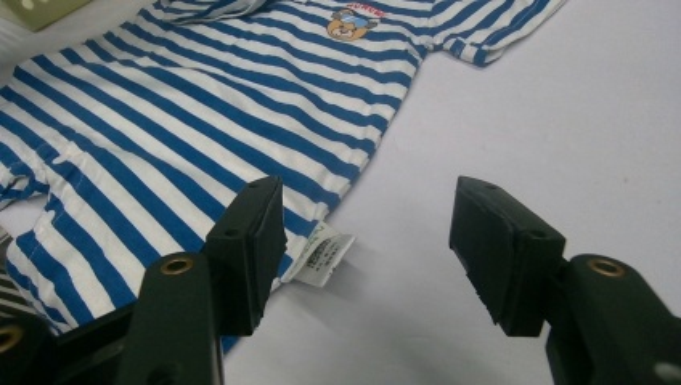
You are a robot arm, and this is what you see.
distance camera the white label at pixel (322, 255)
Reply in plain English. It's about 13.8 centimetres away.
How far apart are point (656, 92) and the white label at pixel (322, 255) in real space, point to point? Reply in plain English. ~19.3 centimetres
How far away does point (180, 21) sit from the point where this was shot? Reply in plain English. I'd estimate 30.0 centimetres.
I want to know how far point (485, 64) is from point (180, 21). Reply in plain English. approx 25.3 centimetres
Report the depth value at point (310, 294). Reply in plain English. About 14.3 centimetres from the camera.
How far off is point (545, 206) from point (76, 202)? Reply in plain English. The distance is about 22.9 centimetres.
